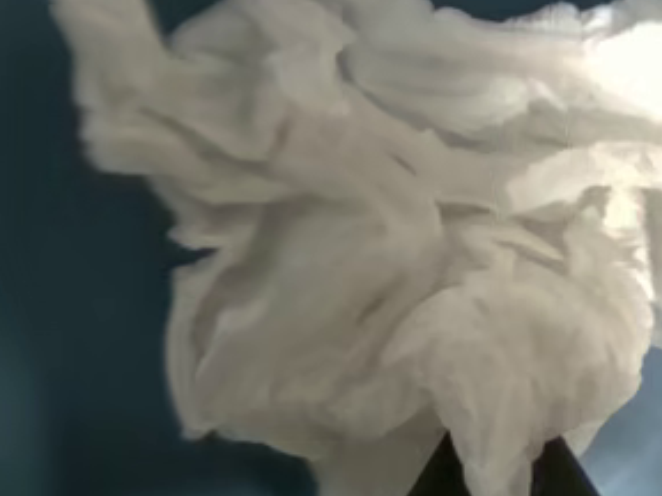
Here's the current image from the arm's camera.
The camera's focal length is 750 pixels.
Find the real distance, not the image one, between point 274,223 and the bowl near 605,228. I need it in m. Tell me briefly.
I don't see any bowl in this image.

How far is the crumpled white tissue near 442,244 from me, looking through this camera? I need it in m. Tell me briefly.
The crumpled white tissue near 442,244 is at a depth of 0.102 m.

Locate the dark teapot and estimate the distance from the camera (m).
I'd need a view that shows the dark teapot, and this one doesn't.

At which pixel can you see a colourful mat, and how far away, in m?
This photo doesn't show any colourful mat.

